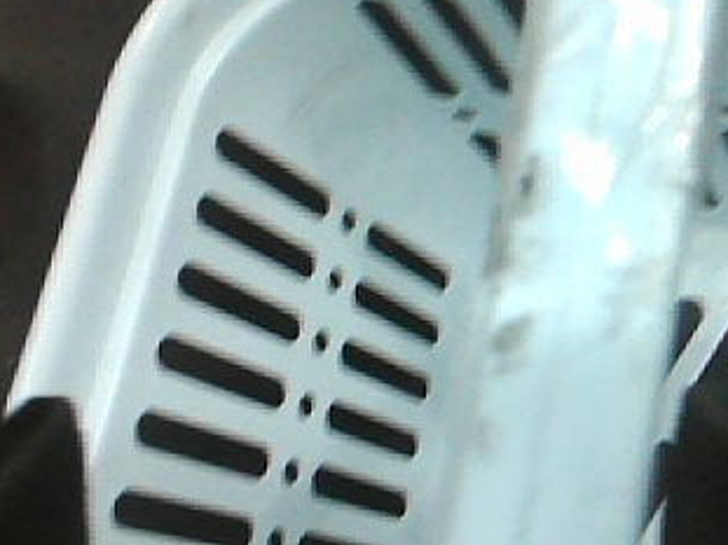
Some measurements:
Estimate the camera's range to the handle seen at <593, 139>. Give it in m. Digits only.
0.096
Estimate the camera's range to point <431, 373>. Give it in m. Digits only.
0.320
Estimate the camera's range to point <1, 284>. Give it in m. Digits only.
0.452
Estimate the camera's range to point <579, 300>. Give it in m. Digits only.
0.093
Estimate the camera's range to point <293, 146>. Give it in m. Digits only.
0.265
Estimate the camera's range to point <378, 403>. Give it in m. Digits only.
0.300
